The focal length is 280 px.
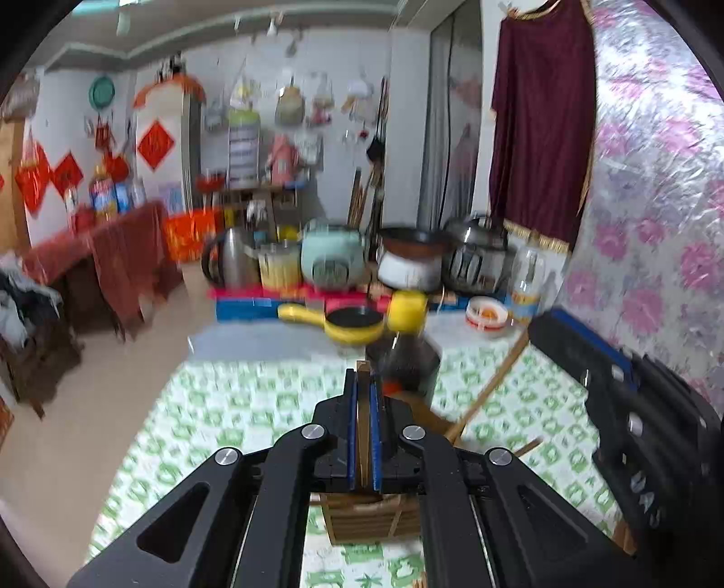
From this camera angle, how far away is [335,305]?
0.89 m

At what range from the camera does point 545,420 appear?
0.41 metres

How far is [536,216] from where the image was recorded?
78.8cm

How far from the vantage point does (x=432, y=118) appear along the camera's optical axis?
181.5 centimetres

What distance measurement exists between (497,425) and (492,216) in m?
0.77

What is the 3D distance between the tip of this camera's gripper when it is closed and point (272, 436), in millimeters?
347

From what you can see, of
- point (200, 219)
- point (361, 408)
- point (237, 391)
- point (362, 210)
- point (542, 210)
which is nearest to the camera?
point (361, 408)

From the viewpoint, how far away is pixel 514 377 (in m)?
0.54

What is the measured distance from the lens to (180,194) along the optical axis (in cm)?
174.5

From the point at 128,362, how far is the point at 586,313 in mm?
2064

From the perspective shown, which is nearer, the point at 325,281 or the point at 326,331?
the point at 326,331

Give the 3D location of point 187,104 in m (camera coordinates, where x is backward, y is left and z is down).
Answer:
(-1.426, 1.400, -1.624)

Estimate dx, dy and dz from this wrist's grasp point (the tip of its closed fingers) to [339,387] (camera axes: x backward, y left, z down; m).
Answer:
(-0.389, 0.046, 0.118)

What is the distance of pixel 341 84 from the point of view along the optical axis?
1741 millimetres

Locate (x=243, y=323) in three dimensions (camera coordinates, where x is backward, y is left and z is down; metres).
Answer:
(-0.763, 0.351, 0.044)

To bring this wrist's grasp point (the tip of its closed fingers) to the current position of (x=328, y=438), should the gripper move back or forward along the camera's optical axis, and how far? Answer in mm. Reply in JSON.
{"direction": "back", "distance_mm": 54}

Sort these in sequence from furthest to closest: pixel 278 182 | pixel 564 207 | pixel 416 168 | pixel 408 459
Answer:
pixel 416 168
pixel 278 182
pixel 564 207
pixel 408 459

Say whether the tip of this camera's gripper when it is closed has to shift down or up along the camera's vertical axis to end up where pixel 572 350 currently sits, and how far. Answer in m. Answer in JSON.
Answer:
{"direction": "up", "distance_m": 0.018}

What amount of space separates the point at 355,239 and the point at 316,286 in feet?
0.67

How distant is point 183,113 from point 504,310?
2471mm

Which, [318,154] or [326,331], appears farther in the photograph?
[318,154]

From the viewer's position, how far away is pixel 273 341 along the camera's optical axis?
672mm

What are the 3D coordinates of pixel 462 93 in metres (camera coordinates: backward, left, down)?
(-1.723, -0.833, -1.809)

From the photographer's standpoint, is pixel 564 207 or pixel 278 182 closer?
pixel 564 207

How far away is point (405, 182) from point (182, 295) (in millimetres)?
2013

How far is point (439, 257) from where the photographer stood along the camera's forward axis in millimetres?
914

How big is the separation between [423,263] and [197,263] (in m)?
1.56
